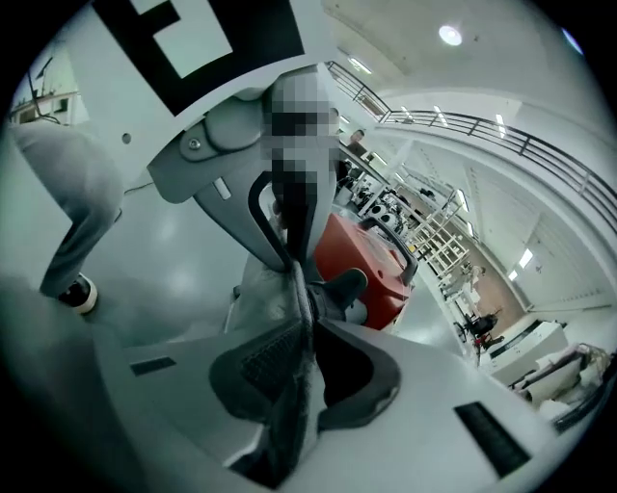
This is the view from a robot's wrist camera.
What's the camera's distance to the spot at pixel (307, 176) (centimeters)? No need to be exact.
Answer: Approximately 12 centimeters
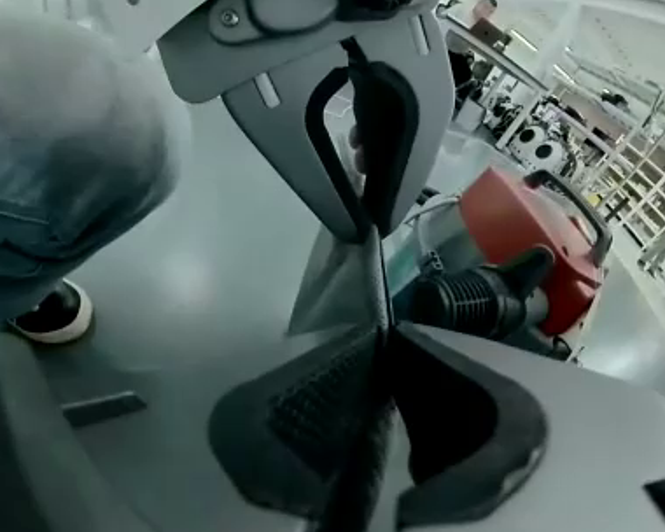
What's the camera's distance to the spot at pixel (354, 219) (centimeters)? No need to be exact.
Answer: Approximately 15 centimeters
